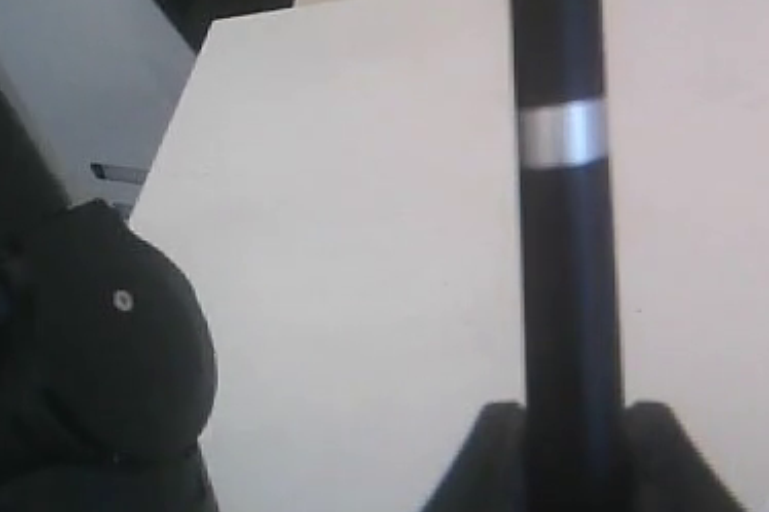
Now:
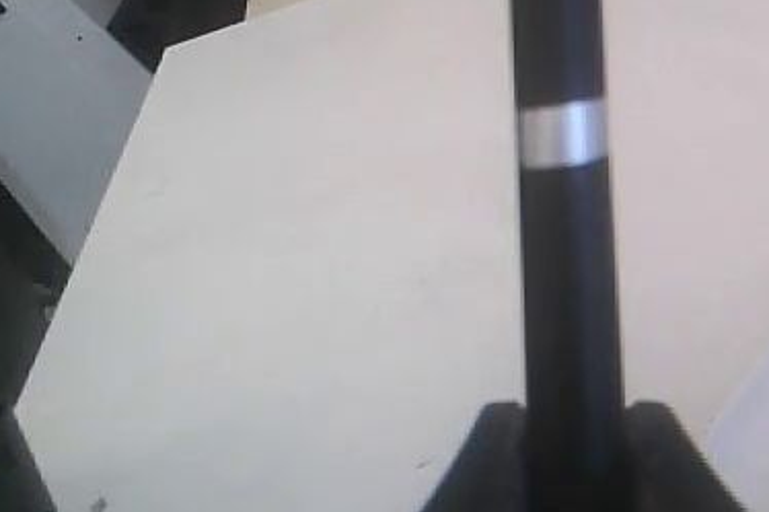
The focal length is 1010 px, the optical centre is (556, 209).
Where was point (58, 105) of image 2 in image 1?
[77, 45]
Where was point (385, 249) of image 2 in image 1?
[435, 278]
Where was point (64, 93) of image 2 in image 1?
[85, 34]
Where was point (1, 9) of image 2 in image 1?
out of view
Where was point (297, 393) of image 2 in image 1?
[348, 411]
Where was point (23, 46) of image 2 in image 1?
out of view
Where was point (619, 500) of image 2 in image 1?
on the gripper
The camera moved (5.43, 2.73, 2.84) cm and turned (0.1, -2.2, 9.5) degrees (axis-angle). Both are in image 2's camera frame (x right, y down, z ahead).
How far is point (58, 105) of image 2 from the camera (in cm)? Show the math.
In image 1: (77, 45)
Lens distortion: small
With the camera's turn undone = (77, 45) rotated by (-0.1, 2.2, -9.5) degrees = (104, 126)
Shift in x = 104 - 58 = 46 px
Pixels from centre = 104 - 556 = -452 px
Depth = (focal length · move right - pixels from centre · move ahead) / shift = (1010 · 5.43 - (-452) · 2.84) / 46 = (5484.3 - (-1283.68)) / 46 = 6767.98 / 46 = 147.1 cm
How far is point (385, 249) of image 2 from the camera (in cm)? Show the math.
In image 1: (435, 278)
Lens distortion: small
With the camera's turn undone = (435, 278) rotated by (-0.1, 2.2, -9.5) degrees = (487, 295)
Shift in x = 487 - 385 = 102 px
Pixels from centre = 487 - 556 = -69 px
Depth = (focal length · move right - pixels from centre · move ahead) / shift = (1010 · 5.43 - (-69) · 2.84) / 102 = (5484.3 - (-195.96)) / 102 = 5680.26 / 102 = 55.7 cm
